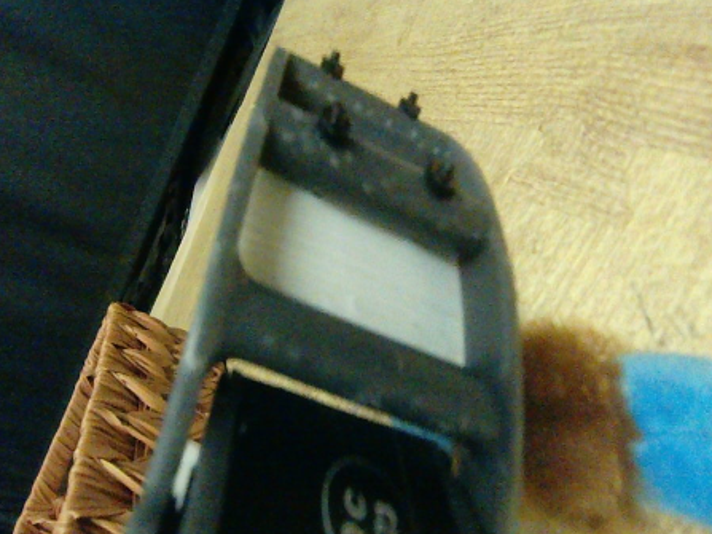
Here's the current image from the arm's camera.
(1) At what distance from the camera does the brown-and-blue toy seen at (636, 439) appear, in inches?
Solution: 4.1
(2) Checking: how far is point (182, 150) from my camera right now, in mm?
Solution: 641
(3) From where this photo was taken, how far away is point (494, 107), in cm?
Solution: 17.5
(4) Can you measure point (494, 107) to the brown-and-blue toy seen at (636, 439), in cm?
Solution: 11.7
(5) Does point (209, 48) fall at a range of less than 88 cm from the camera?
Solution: yes
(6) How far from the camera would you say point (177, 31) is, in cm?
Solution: 60.3
